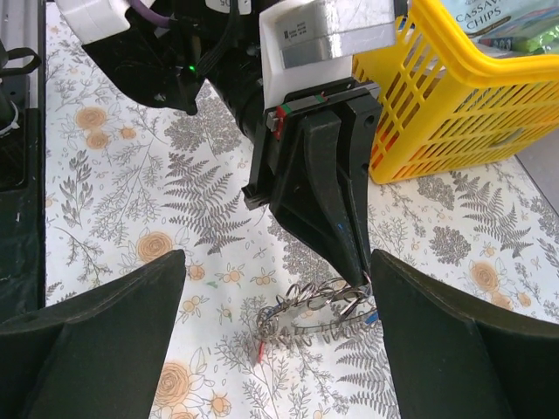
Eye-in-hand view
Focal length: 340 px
The spot at (x=77, y=17) — depth?
[A] 15 centimeters
[B] 22 centimeters
B
The spot at (x=507, y=26) — depth?
[A] 95 centimeters
[B] 43 centimeters
B
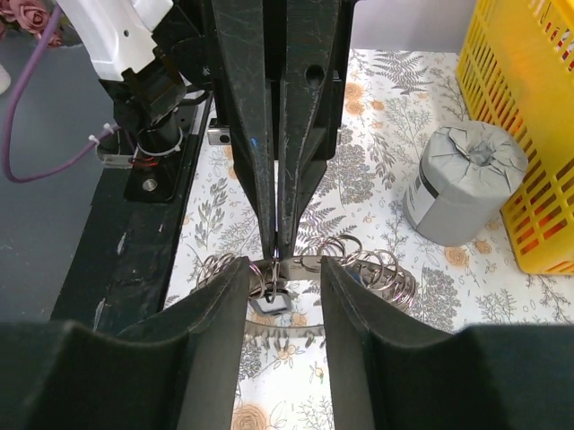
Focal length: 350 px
The spot at (x=227, y=397) — depth?
[A] 9 centimeters
[B] 17 centimeters
A
The spot at (x=417, y=32) — depth?
[A] 105 centimeters
[B] 163 centimeters
[C] 68 centimeters
C
